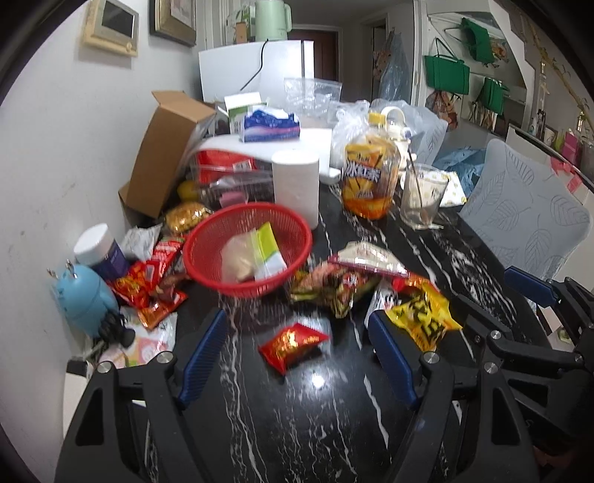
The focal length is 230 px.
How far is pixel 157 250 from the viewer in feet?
1.189

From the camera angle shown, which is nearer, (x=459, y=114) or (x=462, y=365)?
(x=462, y=365)

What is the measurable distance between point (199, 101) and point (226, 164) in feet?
2.501

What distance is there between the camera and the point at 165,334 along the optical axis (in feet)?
0.822

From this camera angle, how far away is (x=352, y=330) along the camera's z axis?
0.262m

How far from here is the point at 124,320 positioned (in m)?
0.236

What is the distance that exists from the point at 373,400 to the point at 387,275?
0.470 ft

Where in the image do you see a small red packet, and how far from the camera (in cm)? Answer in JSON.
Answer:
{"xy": [291, 343], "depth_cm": 21.9}

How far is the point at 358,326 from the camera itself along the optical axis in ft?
0.870

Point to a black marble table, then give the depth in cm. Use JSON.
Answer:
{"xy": [426, 253], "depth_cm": 35.7}

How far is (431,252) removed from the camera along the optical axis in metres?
0.356

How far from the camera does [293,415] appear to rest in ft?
0.621

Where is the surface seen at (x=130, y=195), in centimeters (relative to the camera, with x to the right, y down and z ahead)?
(-34.8, -11.7, 37.8)

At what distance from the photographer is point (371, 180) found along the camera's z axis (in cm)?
37.0

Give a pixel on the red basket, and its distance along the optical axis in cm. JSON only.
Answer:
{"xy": [208, 237], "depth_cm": 33.9}

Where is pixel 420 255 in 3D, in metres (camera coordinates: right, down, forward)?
(0.215, 0.007, 0.352)

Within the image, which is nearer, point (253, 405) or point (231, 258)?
point (253, 405)

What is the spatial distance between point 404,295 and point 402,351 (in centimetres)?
24.8

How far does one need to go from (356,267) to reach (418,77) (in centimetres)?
203.1

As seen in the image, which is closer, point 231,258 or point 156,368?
point 156,368
